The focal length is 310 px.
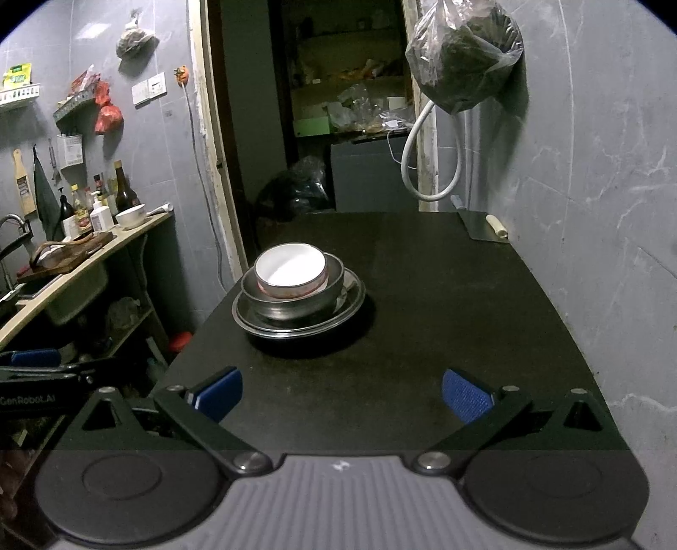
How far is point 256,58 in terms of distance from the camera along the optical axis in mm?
1568

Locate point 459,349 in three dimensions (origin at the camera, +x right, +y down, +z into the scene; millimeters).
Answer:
(120, 56, 307)

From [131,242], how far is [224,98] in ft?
2.119

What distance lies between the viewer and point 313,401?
0.270 metres

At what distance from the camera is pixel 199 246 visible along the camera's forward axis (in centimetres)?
113.1

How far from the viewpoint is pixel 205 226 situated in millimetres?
1085

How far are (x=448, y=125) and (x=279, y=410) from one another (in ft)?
2.892

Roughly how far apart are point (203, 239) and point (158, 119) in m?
0.509

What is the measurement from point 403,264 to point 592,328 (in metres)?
0.296

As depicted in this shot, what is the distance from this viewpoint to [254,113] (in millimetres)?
1705

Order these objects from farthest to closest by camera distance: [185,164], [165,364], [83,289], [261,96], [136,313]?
[261,96], [165,364], [136,313], [185,164], [83,289]

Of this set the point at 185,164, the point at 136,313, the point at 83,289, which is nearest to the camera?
the point at 83,289

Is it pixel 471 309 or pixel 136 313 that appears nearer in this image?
pixel 471 309

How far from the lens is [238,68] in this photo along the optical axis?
150.8 cm

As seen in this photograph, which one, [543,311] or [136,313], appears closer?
[543,311]

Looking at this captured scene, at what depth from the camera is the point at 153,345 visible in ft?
4.073

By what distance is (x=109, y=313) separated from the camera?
101.9 cm

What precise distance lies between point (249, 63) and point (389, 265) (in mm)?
1921

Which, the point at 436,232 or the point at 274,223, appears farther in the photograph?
the point at 274,223

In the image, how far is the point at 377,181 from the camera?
1274 mm

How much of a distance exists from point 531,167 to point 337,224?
1.349 feet

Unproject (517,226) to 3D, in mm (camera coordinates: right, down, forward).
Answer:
(310, -123, 491)

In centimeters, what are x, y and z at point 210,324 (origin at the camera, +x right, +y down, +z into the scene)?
(-17.6, 3.9, 38.9)
